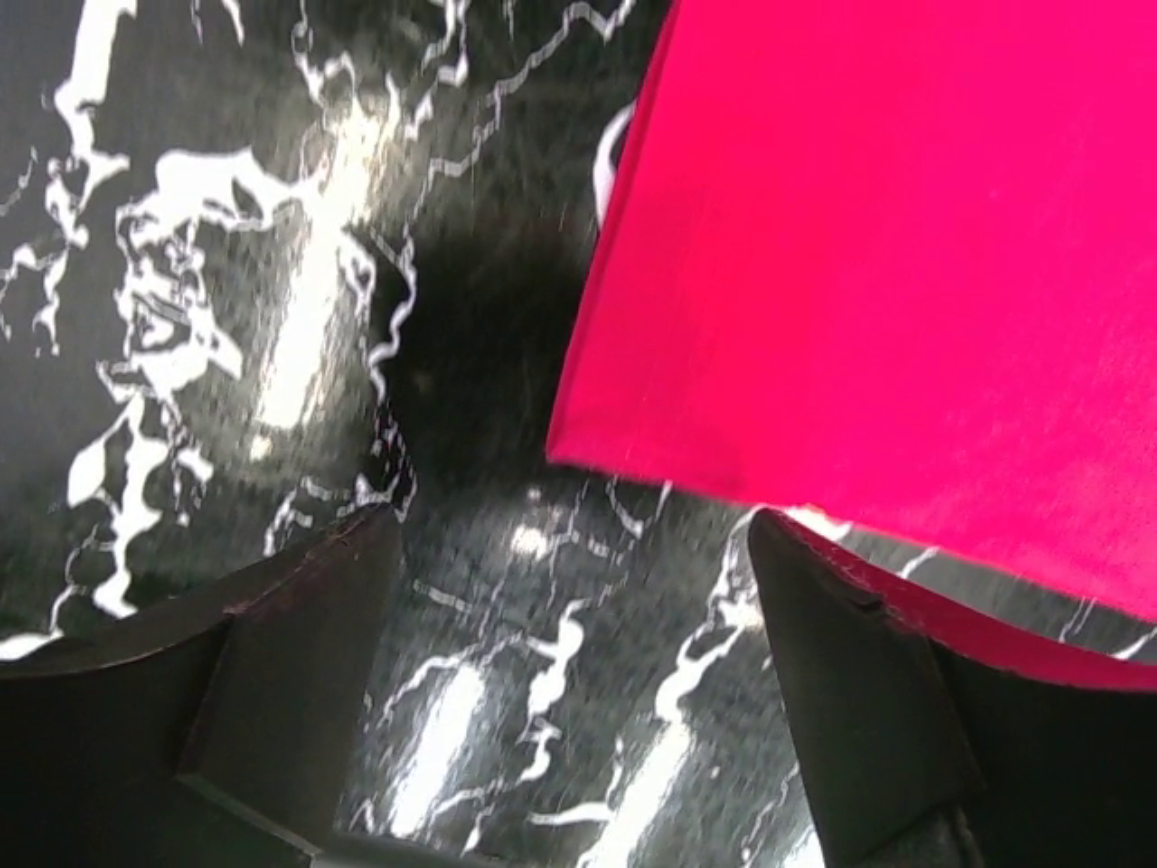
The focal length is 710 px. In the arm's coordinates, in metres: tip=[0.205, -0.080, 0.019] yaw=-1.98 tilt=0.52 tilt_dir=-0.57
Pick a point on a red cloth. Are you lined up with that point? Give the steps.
Red cloth: pixel (870, 306)
Going straight down, the gripper lands at: (567, 506)
Error right in the image ≈ 0.060 m
Error up in the image ≈ 0.047 m
Image right, in the arm's axes = (cos(yaw), sin(yaw)) = (cos(-1.98), sin(-1.98)) = (-0.398, -0.917)
Image up, in the arm's axes = (-sin(yaw), cos(yaw)) = (0.917, -0.398)
Move = error right · image right + error up · image up = 0.060 · (-0.398, -0.917) + 0.047 · (0.917, -0.398) = (0.019, -0.074) m
New position = tip + move = (0.205, -0.080) + (0.019, -0.074) = (0.224, -0.154) m
Distance to move = √(0.019² + (-0.074)²) = 0.076 m
Lined up (within 0.02 m)? 0.076 ≥ 0.02, so no
